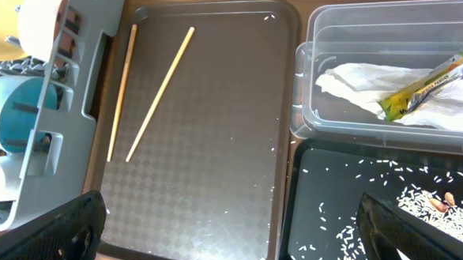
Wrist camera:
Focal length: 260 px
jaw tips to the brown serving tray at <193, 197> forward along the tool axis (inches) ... 8.6
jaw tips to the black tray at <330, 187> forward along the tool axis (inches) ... 7.6
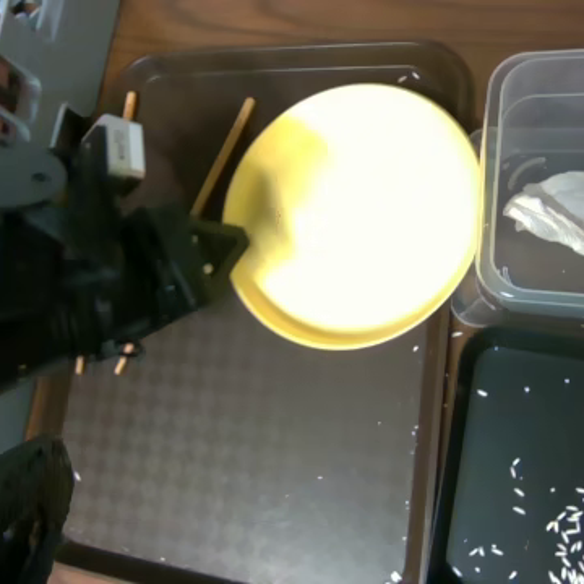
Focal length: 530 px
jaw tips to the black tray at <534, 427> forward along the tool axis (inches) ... 7.6
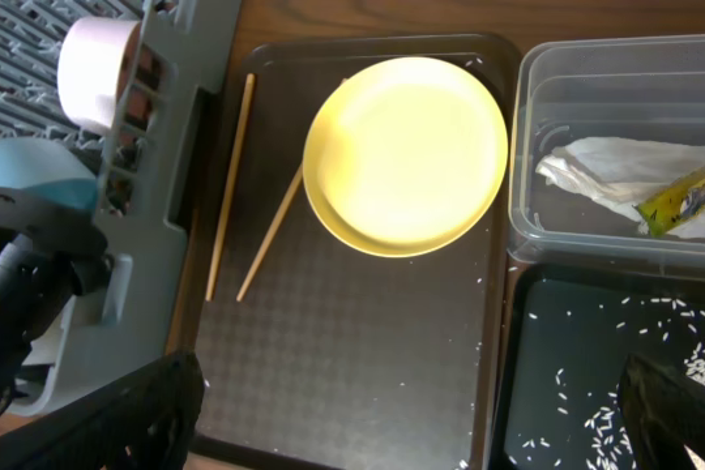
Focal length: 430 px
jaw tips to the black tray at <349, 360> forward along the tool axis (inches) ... 8.6
